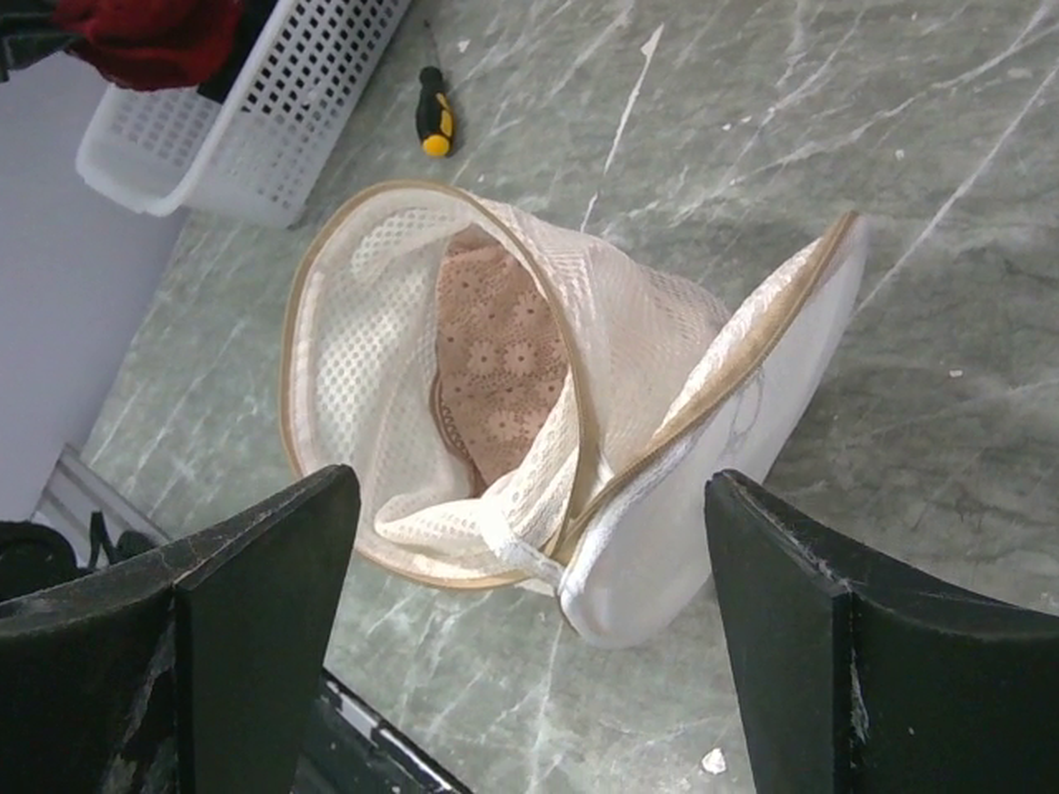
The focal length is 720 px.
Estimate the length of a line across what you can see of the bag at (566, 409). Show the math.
True span ≈ 11.4 cm
Edge pixels: (553, 592), (579, 234)
Span in pixels = √((579 − 553)² + (592 − 234)²) = 359 px
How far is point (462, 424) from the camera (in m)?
0.345
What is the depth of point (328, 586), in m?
0.131
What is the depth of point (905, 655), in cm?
6.4
